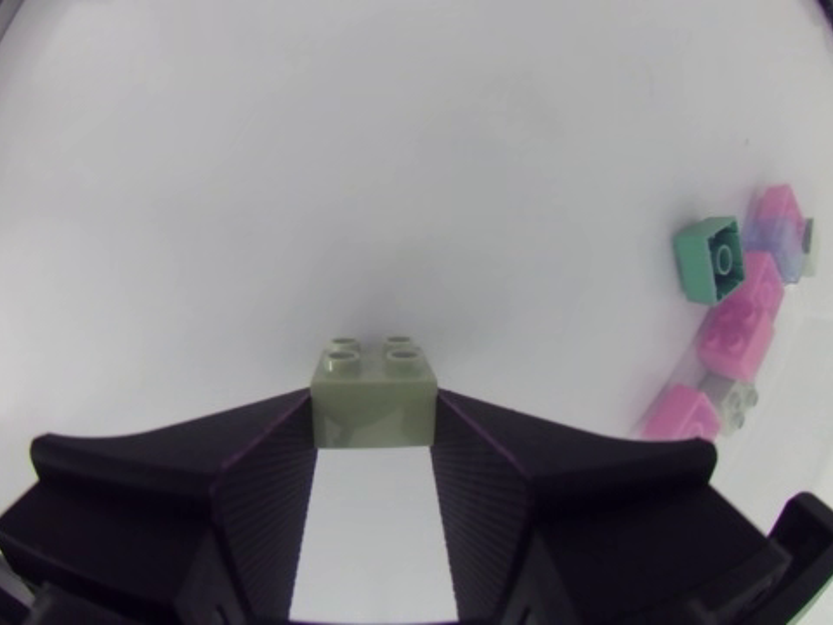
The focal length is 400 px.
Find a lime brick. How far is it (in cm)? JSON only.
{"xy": [375, 391], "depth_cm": 9.4}
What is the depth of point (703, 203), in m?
0.144
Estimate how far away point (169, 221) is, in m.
0.120
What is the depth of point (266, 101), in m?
0.120
